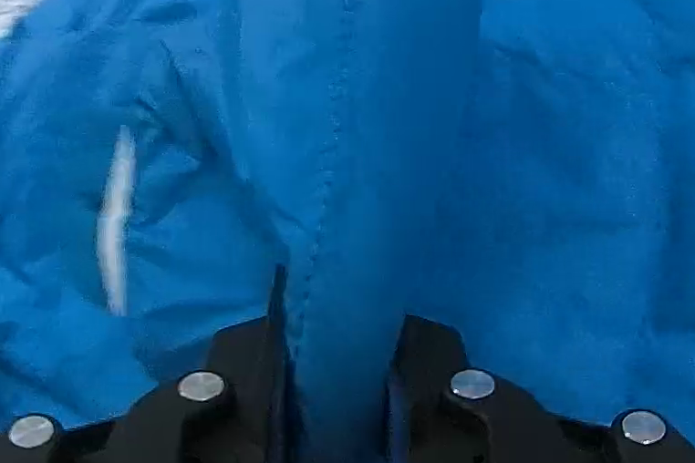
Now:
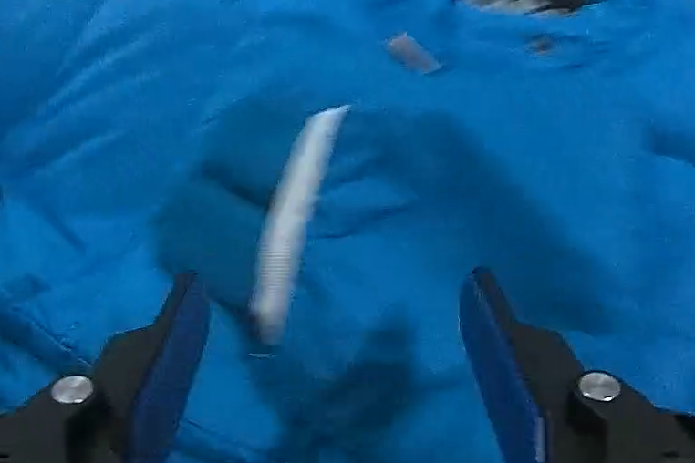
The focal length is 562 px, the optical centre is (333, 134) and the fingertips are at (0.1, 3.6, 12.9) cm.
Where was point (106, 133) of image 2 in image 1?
[27, 182]
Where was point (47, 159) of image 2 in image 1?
[3, 220]
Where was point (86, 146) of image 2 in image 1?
[24, 195]
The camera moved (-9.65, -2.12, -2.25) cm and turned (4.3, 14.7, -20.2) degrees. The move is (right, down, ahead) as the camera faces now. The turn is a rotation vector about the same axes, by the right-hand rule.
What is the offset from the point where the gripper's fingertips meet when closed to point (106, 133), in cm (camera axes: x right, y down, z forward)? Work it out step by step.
In image 1: (27, 182)
Lens distortion: too large to triangulate
Estimated depth ≈ 21.3 cm
Right of the camera ≈ -9.2 cm
Down from the camera ≈ 0.0 cm
Offset = (right, down, depth) - fingertips = (-9.2, 0.0, 21.3) - (0.1, 3.6, 12.9) = (-9.3, -3.6, 8.4) cm
If I closed now, would that point be between the fingertips? no
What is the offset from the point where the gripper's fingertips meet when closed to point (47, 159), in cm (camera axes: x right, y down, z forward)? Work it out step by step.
In image 1: (3, 220)
Lens distortion: too large to triangulate
Estimated depth ≈ 20.9 cm
Right of the camera ≈ -11.7 cm
Down from the camera ≈ 1.1 cm
Offset = (right, down, depth) - fingertips = (-11.7, 1.1, 20.9) - (0.1, 3.6, 12.9) = (-11.8, -2.5, 8.0) cm
If I closed now, would that point be between the fingertips? no
